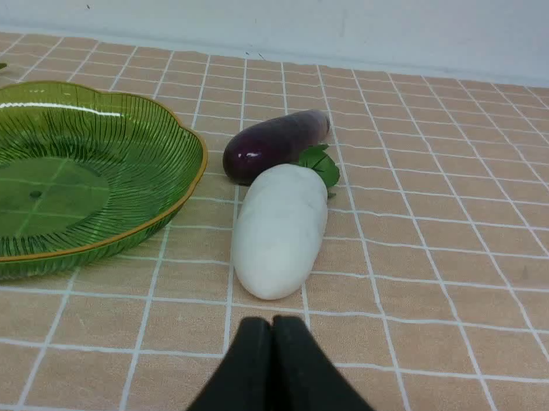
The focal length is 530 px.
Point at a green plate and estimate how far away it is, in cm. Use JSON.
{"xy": [34, 173], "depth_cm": 42.2}
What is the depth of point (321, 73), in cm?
69.2
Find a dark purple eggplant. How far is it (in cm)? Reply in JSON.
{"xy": [267, 146], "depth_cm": 43.2}
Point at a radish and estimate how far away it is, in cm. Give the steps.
Pixel: (280, 225)
Edge pixels: (241, 207), (324, 230)
Size in pixels = √((324 − 241)² + (230 − 207)²) = 86 px
Actual size ≈ 5.6 cm
Depth = focal length × actual size ÷ size in pixels = 530 × 5.6 ÷ 86 = 34.5 cm
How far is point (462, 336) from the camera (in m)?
0.330
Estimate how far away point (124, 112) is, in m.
0.470
